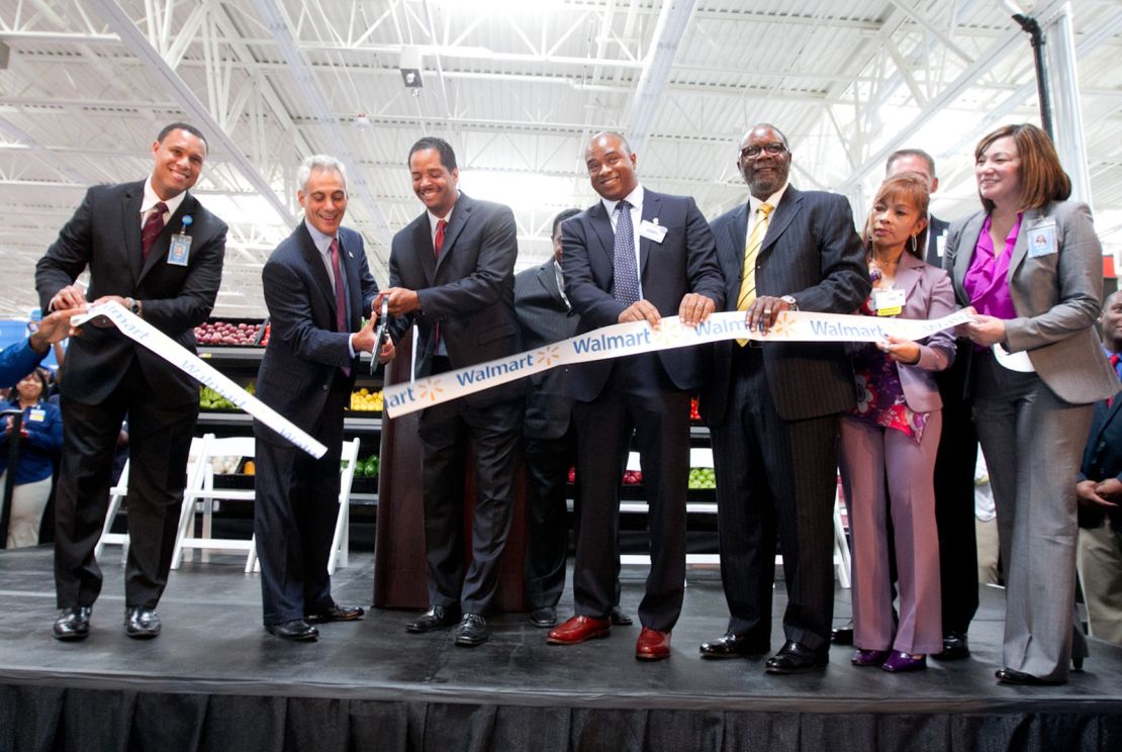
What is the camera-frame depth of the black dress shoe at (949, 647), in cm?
266.2
